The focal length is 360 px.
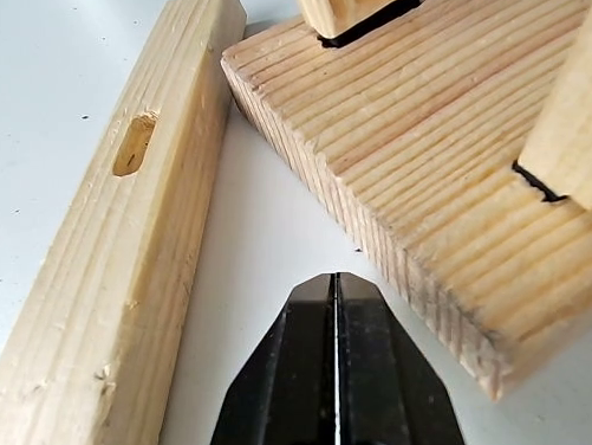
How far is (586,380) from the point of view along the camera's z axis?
7.5 centimetres

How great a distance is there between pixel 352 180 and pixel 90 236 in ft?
0.257

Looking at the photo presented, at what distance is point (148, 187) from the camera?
0.370 ft

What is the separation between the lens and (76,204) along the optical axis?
0.416 feet

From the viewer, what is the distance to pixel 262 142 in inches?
5.75

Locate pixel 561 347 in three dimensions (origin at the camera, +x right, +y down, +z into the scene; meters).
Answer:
(0.061, 0.028, 0.075)

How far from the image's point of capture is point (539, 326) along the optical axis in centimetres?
6.3

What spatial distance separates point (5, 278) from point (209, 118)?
89 millimetres

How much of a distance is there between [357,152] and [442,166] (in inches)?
0.91

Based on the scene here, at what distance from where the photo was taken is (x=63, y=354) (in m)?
0.086

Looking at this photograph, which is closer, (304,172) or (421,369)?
(421,369)

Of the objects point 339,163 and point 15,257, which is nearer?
point 339,163

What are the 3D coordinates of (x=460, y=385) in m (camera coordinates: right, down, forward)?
(0.040, 0.039, 0.081)

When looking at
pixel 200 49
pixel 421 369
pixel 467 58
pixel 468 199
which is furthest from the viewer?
pixel 200 49

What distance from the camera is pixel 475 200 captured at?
0.273 feet

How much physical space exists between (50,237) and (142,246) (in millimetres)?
60

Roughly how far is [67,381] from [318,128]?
90mm

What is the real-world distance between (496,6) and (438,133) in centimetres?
6.3

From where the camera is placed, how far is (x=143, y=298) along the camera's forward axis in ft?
0.301

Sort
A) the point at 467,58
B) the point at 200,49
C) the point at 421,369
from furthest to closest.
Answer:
the point at 200,49 → the point at 467,58 → the point at 421,369

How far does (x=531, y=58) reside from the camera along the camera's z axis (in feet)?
0.352

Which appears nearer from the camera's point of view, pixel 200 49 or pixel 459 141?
pixel 459 141

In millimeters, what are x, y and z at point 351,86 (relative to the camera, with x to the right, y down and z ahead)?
(18, -42, 117)
